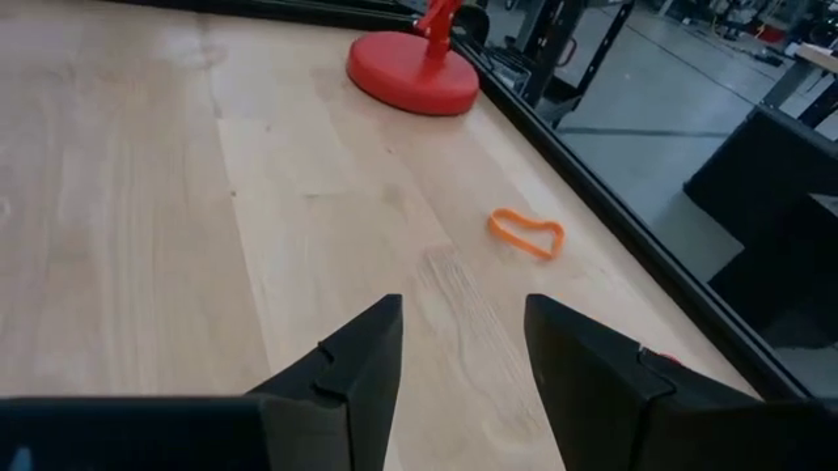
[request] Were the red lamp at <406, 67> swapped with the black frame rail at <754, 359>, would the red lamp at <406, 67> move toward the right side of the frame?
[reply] yes
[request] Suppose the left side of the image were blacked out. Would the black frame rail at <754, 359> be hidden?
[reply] no
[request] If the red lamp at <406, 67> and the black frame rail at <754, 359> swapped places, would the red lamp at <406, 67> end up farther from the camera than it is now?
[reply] no
